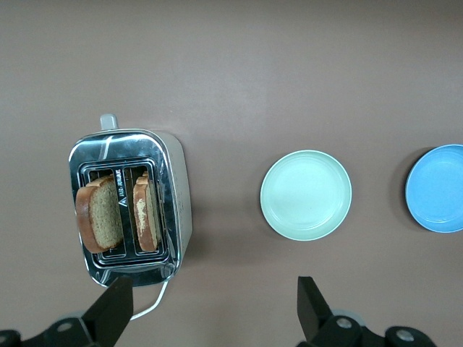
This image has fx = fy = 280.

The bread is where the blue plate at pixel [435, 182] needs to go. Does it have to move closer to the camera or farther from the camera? closer
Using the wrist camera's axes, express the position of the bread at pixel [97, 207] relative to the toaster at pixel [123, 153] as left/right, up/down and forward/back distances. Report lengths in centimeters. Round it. 3 centimetres left, 8 centimetres down, 1 centimetre back
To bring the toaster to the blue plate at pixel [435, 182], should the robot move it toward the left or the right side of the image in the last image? right
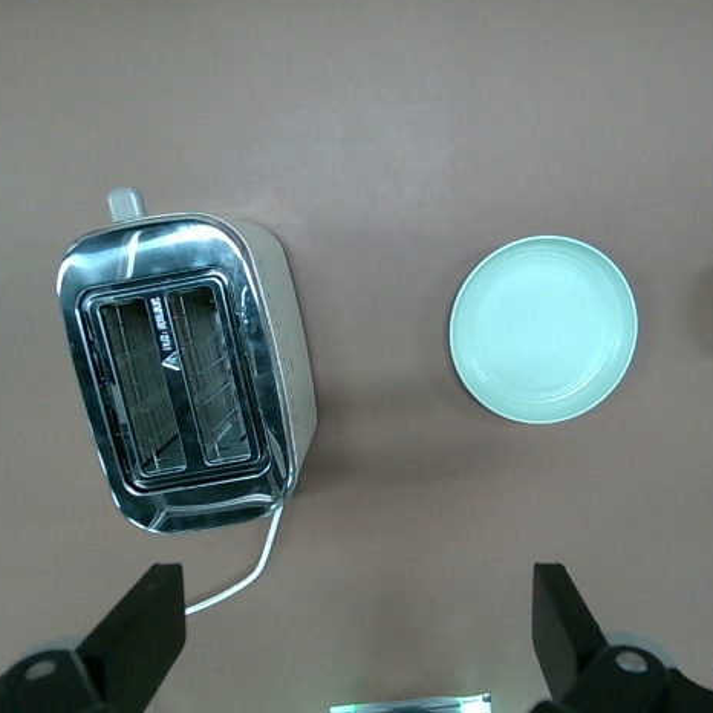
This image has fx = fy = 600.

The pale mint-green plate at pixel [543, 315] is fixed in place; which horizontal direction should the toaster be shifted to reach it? right
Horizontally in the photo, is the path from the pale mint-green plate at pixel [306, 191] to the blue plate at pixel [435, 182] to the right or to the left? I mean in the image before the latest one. right
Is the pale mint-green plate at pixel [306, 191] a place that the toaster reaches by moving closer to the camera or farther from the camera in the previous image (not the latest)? farther
